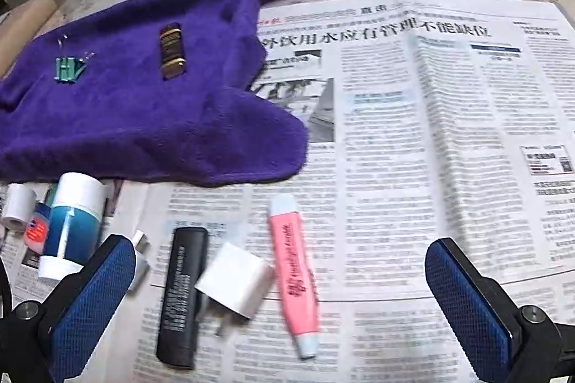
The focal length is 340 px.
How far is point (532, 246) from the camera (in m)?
0.139
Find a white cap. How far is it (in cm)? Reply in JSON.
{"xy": [81, 192], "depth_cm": 19.3}
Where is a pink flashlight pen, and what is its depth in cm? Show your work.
Position in the image: (291, 262)
Opposite edges: (278, 279), (312, 273)
Apparent size = sqrt((312 - 278)^2 + (279 - 273)^2) = 35 px
Actual size: about 1.7 cm
Distance from the camera = focal length * actual size / apparent size = 340 * 1.7 / 35 = 16.5 cm
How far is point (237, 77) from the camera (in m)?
0.221
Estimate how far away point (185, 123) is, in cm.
19.6
